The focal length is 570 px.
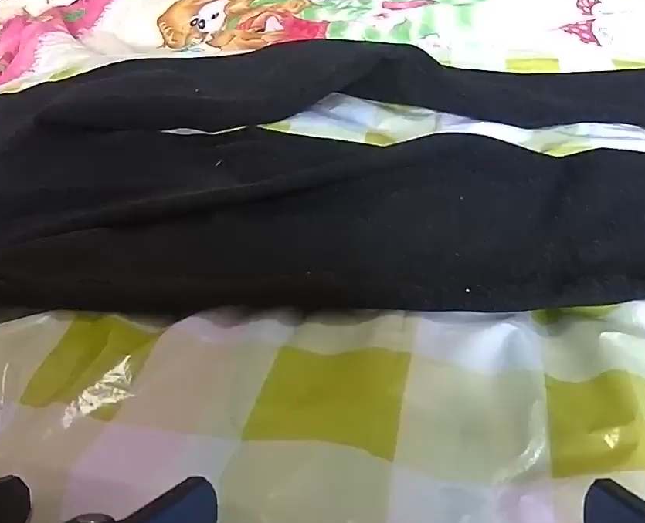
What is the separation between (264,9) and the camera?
0.742 metres

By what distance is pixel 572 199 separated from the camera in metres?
0.321

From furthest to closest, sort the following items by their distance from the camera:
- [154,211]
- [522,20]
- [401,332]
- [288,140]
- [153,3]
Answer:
[153,3]
[522,20]
[288,140]
[154,211]
[401,332]

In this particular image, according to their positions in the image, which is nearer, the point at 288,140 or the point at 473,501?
the point at 473,501

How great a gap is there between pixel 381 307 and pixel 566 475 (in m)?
0.118

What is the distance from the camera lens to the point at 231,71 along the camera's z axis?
0.484 meters

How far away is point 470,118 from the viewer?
1.334ft

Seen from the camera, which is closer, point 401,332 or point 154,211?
point 401,332

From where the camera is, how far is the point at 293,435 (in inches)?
7.84

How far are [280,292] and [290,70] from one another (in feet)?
0.813

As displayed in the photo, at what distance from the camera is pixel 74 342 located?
0.254 m

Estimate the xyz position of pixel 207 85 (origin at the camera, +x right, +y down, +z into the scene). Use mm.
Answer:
(-100, -151, 470)

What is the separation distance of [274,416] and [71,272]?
15.5 centimetres

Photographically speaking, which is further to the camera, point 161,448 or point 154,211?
point 154,211

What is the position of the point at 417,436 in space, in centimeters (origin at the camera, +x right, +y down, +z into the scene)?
(3.3, 6.2, 19.6)

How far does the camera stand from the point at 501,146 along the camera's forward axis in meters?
0.352

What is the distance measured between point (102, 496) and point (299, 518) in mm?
72

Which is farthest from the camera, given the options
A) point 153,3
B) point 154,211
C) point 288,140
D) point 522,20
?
point 153,3

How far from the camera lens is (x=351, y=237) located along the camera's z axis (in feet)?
1.018

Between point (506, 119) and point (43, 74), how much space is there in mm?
583

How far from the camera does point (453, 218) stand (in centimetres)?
31.8

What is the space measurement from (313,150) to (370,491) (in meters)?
0.249

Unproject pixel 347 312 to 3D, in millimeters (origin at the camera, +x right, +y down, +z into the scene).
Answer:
(11, 24, 264)
